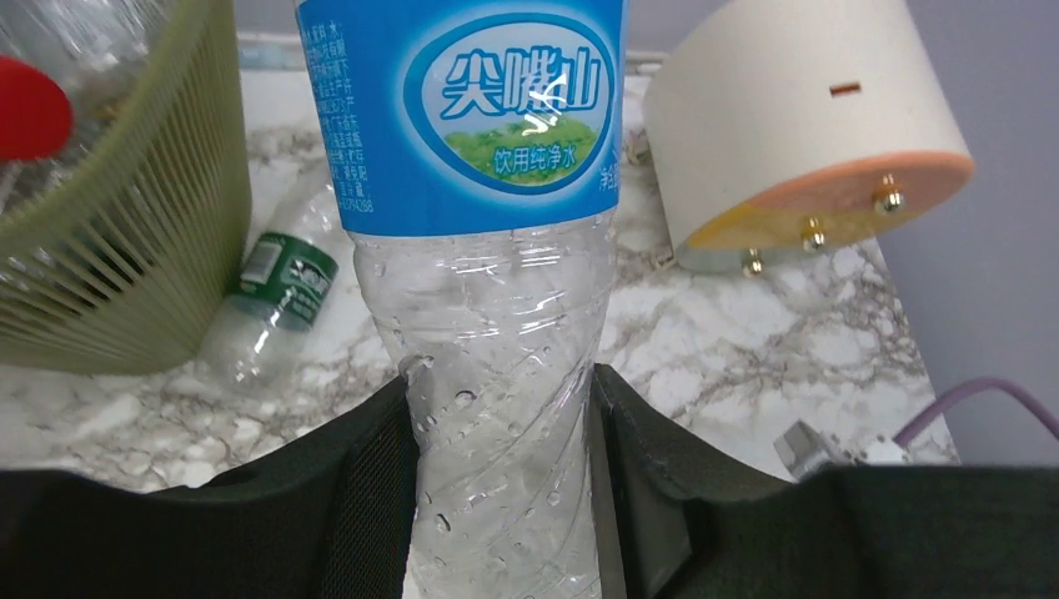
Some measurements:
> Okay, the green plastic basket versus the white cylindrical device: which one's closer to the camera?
The green plastic basket
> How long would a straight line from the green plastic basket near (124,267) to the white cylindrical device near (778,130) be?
Roughly 16.1 inches
